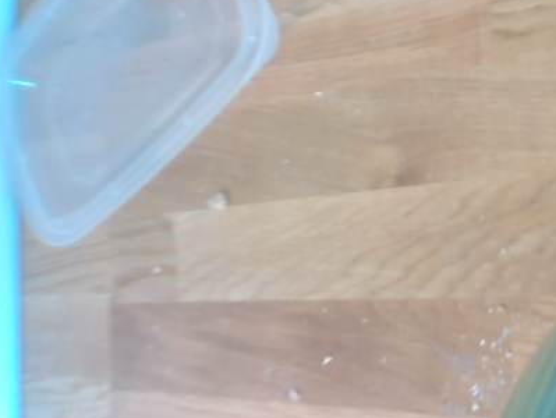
Q1. Does the point at (x=38, y=206) or the point at (x=514, y=70) sit farther from the camera?
a) the point at (x=38, y=206)
b) the point at (x=514, y=70)
A1. a)

Q2. In this image, which is closer: the point at (x=63, y=13) or the point at (x=502, y=114)?
a) the point at (x=502, y=114)
b) the point at (x=63, y=13)
A2. a)

Q3. Which has the larger distance to the camera, the point at (x=297, y=291) or the point at (x=77, y=318)?
a) the point at (x=297, y=291)
b) the point at (x=77, y=318)
A3. b)

Q4. From where this photo was taken, how far away is the point at (x=250, y=84)?
a) 890 mm
b) 433 mm
A4. b)

